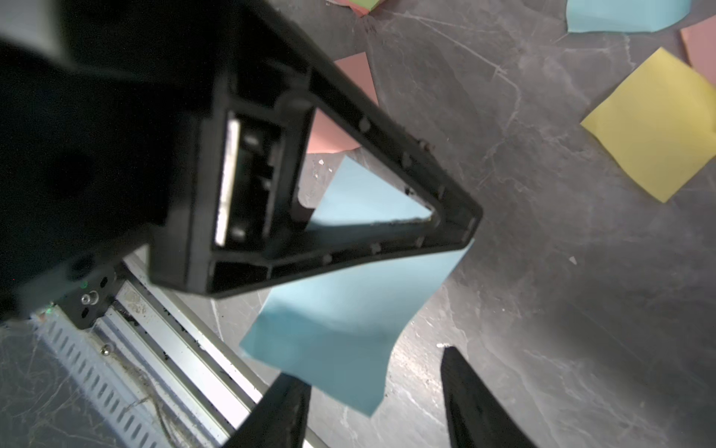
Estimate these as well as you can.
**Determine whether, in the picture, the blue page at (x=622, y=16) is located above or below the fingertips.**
The blue page at (x=622, y=16) appears above the fingertips in the picture.

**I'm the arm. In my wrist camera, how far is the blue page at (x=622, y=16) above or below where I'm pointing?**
I'd say 13 centimeters up.

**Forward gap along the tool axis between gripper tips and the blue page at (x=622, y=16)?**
I'd say 17 centimeters.

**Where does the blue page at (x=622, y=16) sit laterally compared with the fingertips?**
Approximately 19 centimeters right.

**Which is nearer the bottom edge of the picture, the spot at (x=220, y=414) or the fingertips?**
The spot at (x=220, y=414) is nearer the bottom of the picture than the fingertips.

